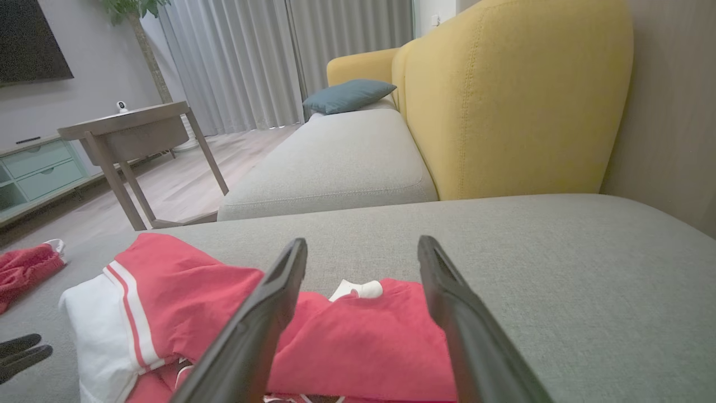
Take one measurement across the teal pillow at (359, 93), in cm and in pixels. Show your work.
Physical size ≈ 52.9 cm
Edge pixels: (310, 108), (390, 84)
Size in the image = √((390 - 310)² + (108 - 84)²) = 84 px
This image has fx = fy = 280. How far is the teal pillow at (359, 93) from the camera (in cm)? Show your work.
Depth = focal length × physical size / size in the image = 280 × 52.9 / 84 = 176.3 cm
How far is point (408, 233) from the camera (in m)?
0.377
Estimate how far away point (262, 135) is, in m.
3.381
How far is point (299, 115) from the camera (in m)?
3.715
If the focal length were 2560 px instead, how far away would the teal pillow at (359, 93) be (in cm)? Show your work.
Depth = focal length × physical size / size in the image = 2560 × 52.9 / 84 = 1612.2 cm
